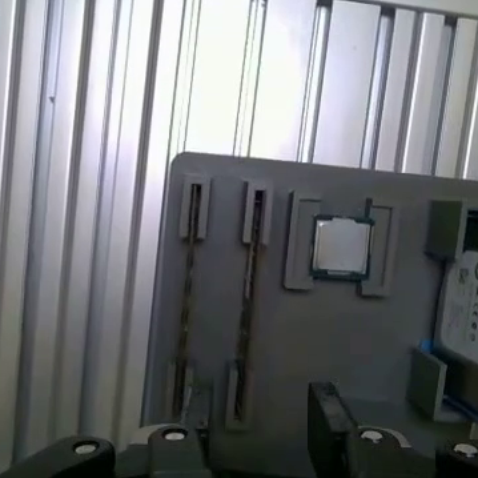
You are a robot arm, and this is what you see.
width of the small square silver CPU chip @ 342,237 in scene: 1.3 inches.
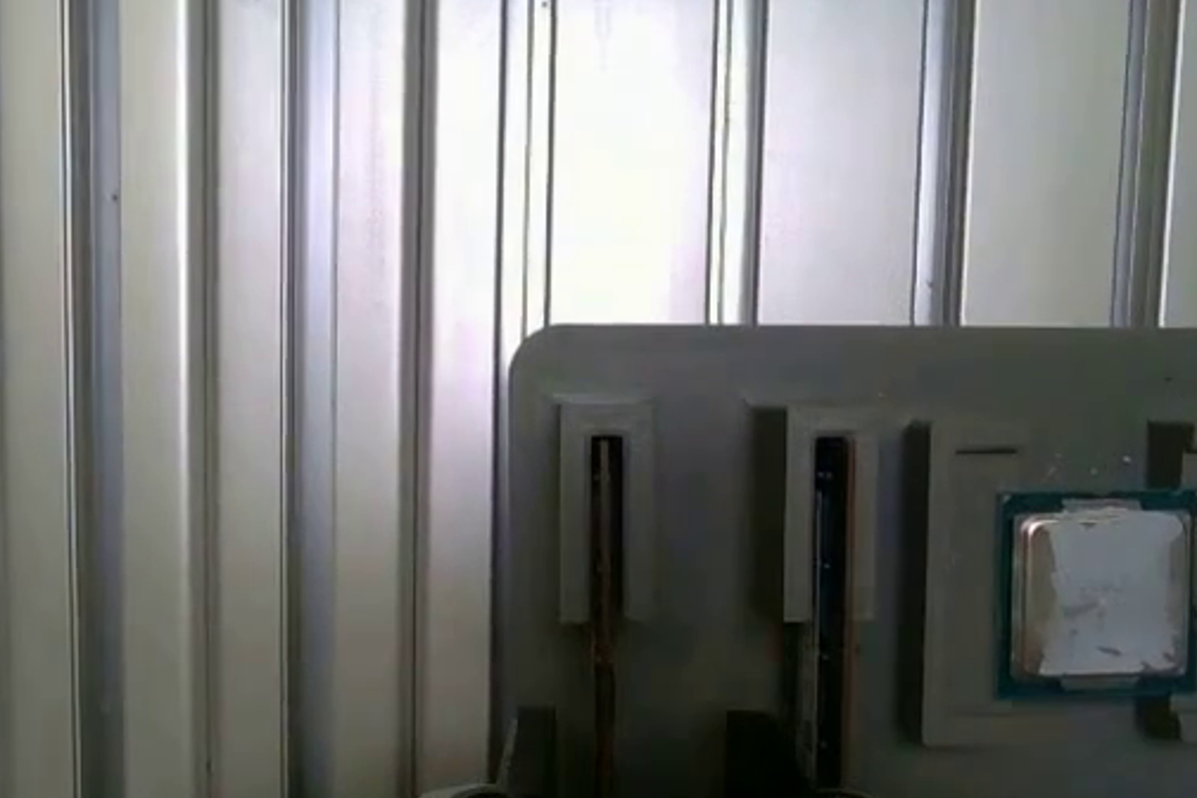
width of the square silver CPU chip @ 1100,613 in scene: 1.3 inches.
